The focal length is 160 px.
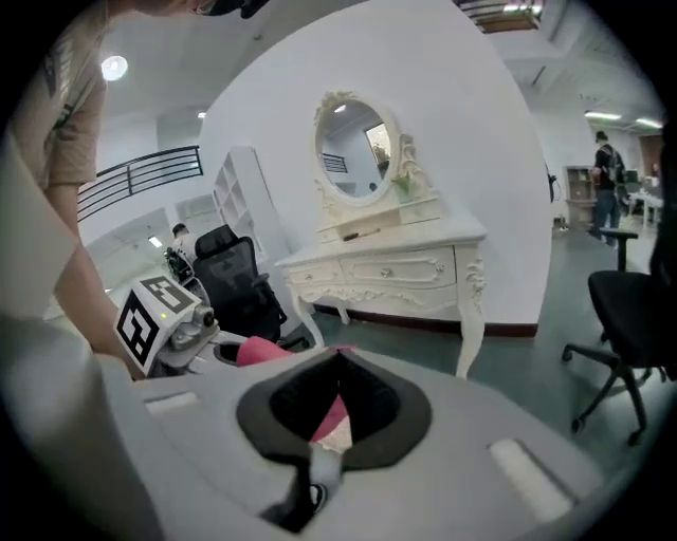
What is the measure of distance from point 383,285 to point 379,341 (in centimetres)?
74.3

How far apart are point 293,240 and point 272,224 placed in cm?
27.1

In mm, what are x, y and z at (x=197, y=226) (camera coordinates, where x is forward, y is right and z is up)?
(2903, -3330, 972)

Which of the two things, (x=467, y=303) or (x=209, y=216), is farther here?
(x=209, y=216)

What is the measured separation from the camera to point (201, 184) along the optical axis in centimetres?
240.9

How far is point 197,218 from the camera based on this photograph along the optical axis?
2.829 metres

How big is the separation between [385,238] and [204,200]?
3.874m

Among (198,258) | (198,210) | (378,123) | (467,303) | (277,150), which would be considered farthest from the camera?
(198,210)

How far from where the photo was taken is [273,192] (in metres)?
1.407

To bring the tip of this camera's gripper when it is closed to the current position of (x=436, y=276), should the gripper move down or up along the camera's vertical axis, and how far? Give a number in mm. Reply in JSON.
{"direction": "up", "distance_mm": 30}

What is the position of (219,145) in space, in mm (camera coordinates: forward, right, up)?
(1705, -1842, 1877)

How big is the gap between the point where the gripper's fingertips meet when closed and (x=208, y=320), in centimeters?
16.0

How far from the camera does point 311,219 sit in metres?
1.250

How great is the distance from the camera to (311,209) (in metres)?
1.205

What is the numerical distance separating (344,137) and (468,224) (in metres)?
0.855

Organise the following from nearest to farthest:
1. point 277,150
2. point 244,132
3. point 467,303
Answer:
point 467,303 < point 277,150 < point 244,132

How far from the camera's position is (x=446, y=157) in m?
0.569

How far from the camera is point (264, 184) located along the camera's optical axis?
1.410 metres

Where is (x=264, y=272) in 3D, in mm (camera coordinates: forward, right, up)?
(1432, -720, -35)

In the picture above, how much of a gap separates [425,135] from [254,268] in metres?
1.376

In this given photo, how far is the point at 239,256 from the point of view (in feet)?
3.715

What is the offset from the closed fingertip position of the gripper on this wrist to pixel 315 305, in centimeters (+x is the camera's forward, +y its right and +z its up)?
(166.9, -27.7, -37.5)

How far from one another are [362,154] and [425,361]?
128.6 cm

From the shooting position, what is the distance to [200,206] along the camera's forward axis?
2.689 m

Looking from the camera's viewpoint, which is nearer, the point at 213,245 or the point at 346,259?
the point at 346,259

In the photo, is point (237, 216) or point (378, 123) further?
point (237, 216)

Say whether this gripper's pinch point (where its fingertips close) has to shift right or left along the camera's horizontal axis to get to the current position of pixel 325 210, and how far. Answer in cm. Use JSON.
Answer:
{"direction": "left", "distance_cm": 9.9}
